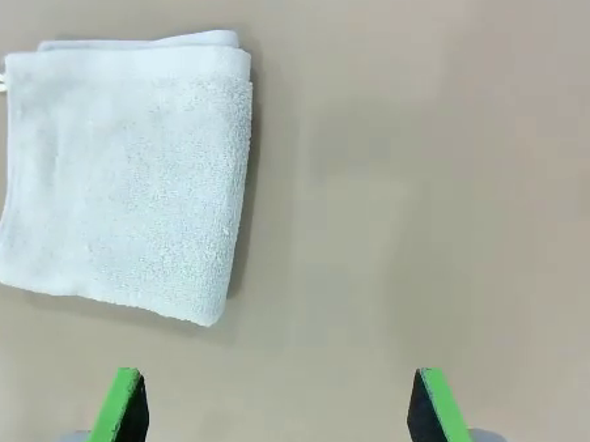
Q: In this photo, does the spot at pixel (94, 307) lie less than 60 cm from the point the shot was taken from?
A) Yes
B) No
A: A
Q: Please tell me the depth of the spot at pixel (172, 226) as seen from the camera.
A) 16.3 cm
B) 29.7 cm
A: B
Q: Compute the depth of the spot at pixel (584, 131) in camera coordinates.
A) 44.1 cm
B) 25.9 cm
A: B
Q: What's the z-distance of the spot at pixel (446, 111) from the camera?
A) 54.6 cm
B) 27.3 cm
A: B
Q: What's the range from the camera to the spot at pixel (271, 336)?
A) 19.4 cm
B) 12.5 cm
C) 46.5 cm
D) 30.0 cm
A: D
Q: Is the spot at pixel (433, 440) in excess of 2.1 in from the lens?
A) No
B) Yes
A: B
